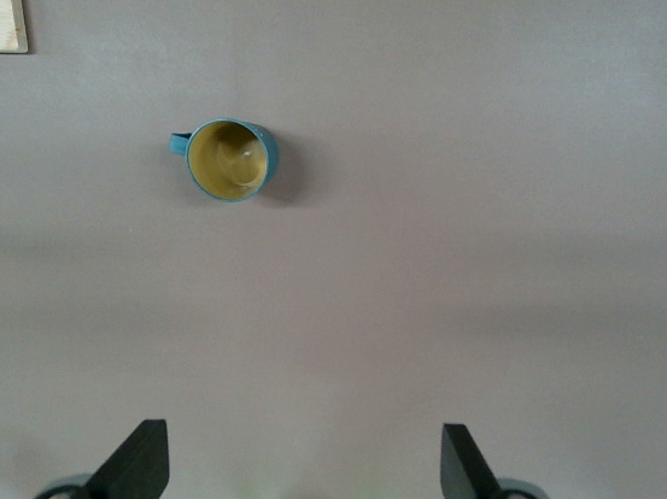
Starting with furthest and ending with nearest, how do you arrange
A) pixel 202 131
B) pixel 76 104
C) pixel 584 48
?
pixel 76 104 > pixel 584 48 > pixel 202 131

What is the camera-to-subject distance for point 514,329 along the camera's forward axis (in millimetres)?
589

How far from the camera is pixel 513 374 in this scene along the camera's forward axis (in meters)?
0.605

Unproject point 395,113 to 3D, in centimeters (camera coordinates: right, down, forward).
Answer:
(7.0, -15.4, 53.4)

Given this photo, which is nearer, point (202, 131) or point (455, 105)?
point (202, 131)

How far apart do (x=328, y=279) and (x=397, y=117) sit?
0.210 metres

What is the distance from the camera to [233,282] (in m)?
0.596

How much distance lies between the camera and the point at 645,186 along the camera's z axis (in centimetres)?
53.7

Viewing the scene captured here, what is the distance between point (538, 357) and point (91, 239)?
59.3 cm

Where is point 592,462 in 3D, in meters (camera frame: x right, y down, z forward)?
(0.362, 0.297, 0.631)

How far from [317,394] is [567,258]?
1.197 feet

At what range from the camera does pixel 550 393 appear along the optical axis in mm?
609

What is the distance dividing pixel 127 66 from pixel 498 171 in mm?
443

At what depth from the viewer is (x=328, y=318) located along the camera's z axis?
0.600 m

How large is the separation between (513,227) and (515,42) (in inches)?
8.07

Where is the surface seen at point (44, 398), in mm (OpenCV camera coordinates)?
(-410, 211, 655)

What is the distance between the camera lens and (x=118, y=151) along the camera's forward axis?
0.562 metres

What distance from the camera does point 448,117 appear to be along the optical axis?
0.531 metres

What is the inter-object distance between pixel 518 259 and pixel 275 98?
34.7cm

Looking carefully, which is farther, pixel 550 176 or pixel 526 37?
pixel 550 176

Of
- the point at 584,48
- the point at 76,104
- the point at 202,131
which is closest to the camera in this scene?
the point at 202,131

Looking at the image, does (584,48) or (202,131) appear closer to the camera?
(202,131)

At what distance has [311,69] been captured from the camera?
0.527 meters
